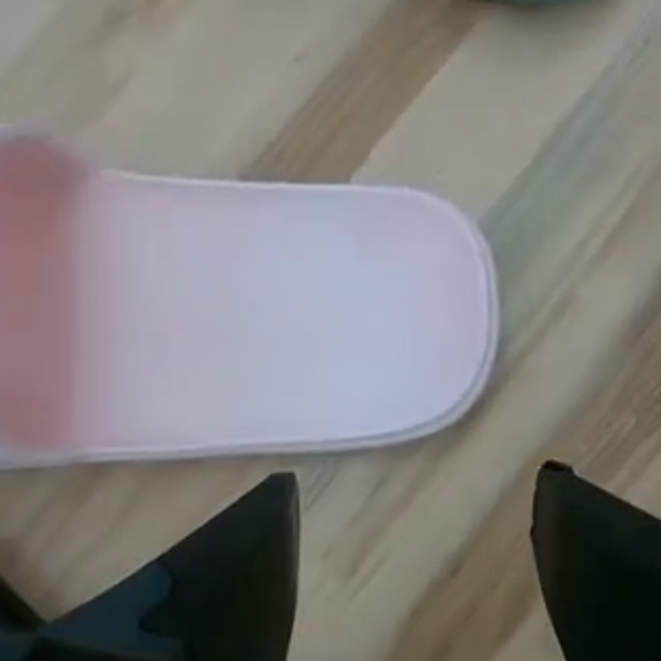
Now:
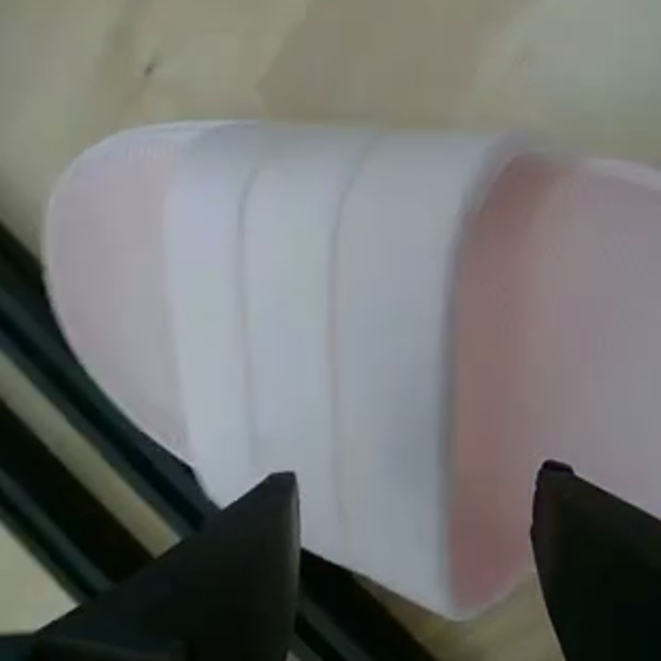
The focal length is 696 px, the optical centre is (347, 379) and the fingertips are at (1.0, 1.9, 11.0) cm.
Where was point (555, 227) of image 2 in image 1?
[84, 217]
